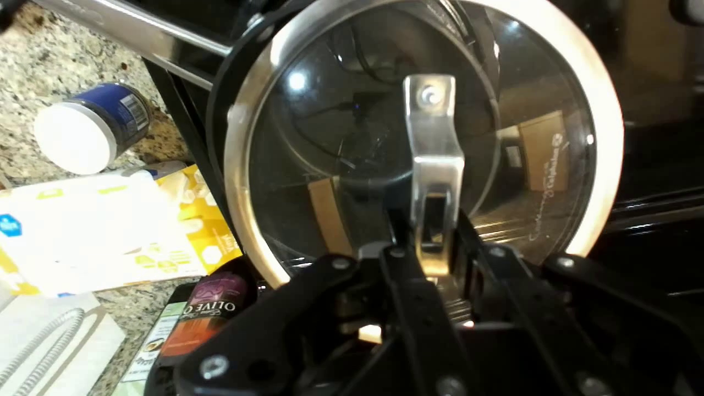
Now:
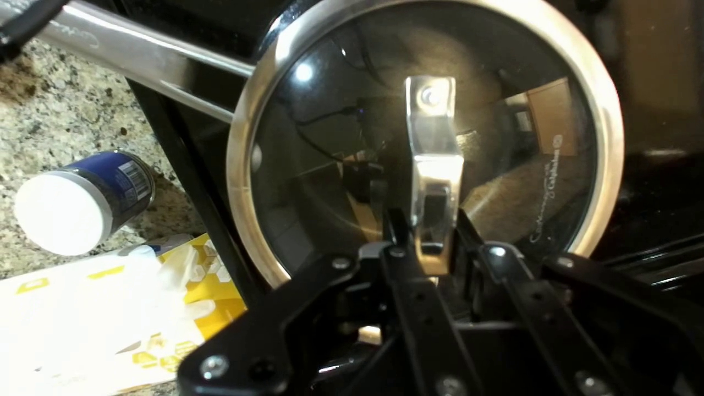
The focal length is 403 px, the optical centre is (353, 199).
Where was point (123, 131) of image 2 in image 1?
[123, 66]
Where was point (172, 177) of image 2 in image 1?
[168, 112]
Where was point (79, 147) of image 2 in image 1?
[84, 77]
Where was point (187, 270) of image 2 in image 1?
[180, 193]
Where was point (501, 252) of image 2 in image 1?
moved
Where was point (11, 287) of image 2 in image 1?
[31, 193]
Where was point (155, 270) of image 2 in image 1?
[153, 192]
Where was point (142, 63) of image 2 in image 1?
[139, 38]
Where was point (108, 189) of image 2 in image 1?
[112, 120]
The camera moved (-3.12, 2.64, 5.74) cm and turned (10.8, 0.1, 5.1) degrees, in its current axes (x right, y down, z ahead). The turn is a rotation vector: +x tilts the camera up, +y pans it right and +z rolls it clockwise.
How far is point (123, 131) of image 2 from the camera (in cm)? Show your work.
In image 1: (123, 66)
Lens distortion: small
Corrected for the turn = (123, 66) rotated by (-10.8, -0.1, -5.1) degrees = (124, 166)
Shift in y = 166 - 131 = 35 px
Pixels from centre = 166 - 199 = -33 px
Depth = (focal length * move down - pixels from centre * move ahead) / shift = (403 * 2.64 - (-33) * 5.74) / 35 = (1063.92 - (-189.42)) / 35 = 1253.34 / 35 = 35.8 cm
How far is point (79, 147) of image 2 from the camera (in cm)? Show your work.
In image 1: (84, 77)
Lens distortion: small
Corrected for the turn = (84, 77) rotated by (-10.8, -0.1, -5.1) degrees = (86, 179)
Shift in y = 179 - 147 = 32 px
Pixels from centre = 179 - 199 = -20 px
Depth = (focal length * move down - pixels from centre * move ahead) / shift = (403 * 2.64 - (-20) * 5.74) / 32 = (1063.92 - (-114.8)) / 32 = 1178.72 / 32 = 36.8 cm
